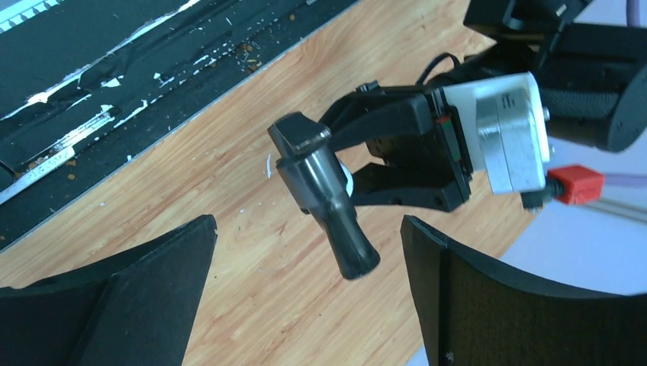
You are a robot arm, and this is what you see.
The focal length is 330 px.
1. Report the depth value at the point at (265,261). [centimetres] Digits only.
49.4
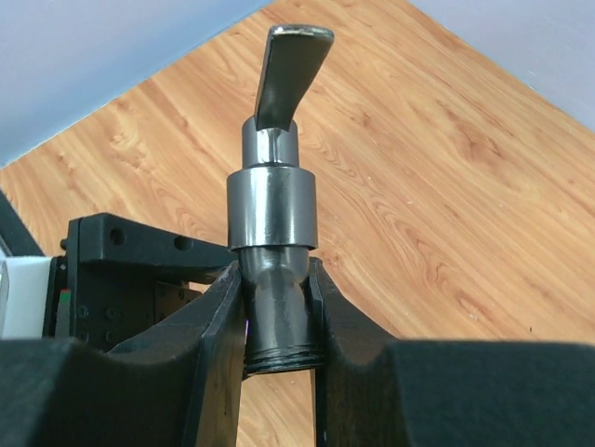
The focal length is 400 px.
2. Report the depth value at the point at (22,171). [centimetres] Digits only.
56.1
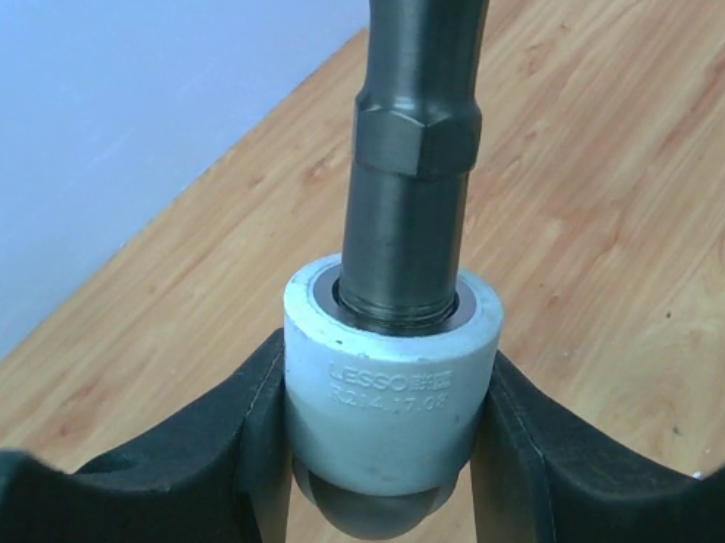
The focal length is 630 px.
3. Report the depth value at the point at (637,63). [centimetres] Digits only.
54.1
